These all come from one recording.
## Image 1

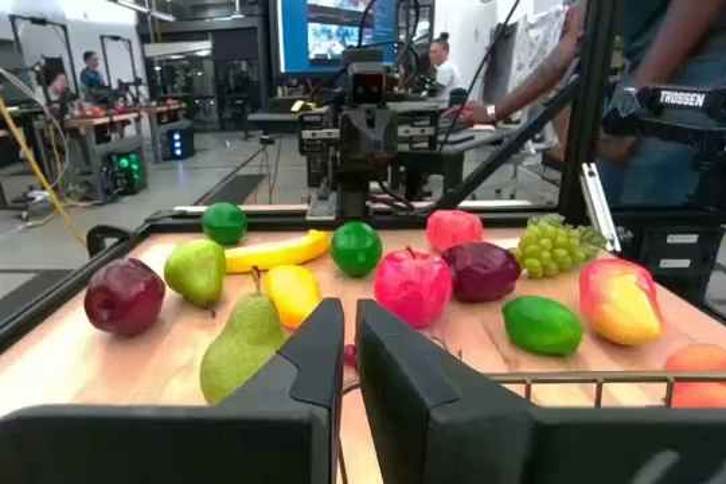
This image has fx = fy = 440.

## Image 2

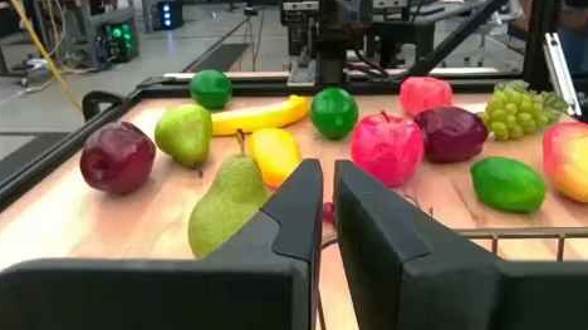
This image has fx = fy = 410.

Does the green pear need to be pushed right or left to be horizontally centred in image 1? right
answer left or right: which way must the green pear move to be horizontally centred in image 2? right
